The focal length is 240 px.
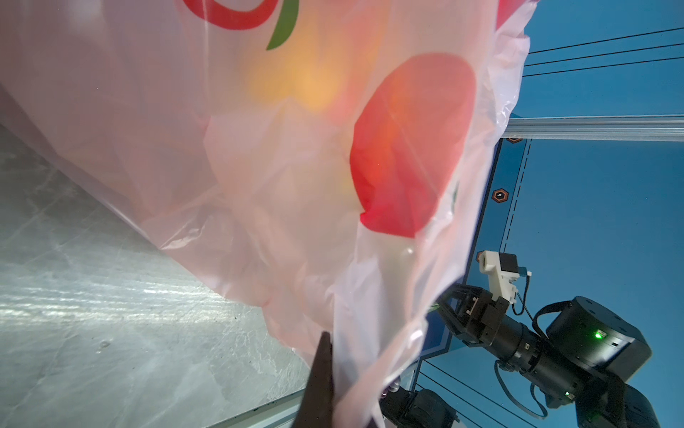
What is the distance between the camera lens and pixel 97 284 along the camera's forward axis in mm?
145

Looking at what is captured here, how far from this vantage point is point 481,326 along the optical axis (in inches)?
13.29

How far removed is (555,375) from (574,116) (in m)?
0.657

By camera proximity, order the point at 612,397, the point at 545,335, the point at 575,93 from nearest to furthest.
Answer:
the point at 612,397 < the point at 545,335 < the point at 575,93

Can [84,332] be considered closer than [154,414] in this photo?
Yes

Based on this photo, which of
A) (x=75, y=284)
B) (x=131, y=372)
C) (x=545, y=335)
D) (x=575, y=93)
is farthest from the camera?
(x=575, y=93)

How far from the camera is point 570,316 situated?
29.5 centimetres

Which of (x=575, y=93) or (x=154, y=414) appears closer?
(x=154, y=414)

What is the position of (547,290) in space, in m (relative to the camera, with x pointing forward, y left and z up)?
(0.658, -0.585, -0.205)

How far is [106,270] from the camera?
0.148 meters

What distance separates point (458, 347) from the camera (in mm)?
742

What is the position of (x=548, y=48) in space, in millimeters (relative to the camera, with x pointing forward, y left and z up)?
(517, -460, 329)

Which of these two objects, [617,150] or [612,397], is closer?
[612,397]

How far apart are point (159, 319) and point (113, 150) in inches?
4.49

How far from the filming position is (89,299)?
14.4 centimetres

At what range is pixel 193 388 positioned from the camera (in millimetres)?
206

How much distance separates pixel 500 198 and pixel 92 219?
954 mm

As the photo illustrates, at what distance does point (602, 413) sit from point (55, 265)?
510mm

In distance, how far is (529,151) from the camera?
2.546ft

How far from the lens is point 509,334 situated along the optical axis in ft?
1.079

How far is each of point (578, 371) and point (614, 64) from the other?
57.5cm

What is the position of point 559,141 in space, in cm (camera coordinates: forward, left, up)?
(72.8, -68.2, 19.7)
